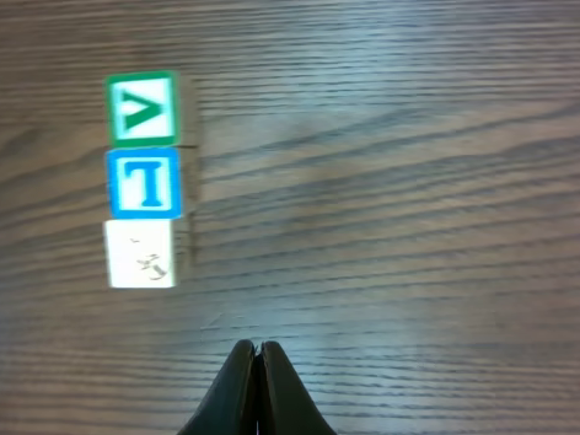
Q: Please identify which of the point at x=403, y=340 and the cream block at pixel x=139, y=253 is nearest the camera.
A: the cream block at pixel x=139, y=253
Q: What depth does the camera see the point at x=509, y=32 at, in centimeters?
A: 17.5 cm
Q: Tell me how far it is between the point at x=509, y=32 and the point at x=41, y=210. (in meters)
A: 0.235 m
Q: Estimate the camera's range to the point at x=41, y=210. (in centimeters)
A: 19.7 cm
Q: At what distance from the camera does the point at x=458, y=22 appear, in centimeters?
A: 17.5 cm
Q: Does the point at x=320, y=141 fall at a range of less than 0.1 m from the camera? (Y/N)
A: N
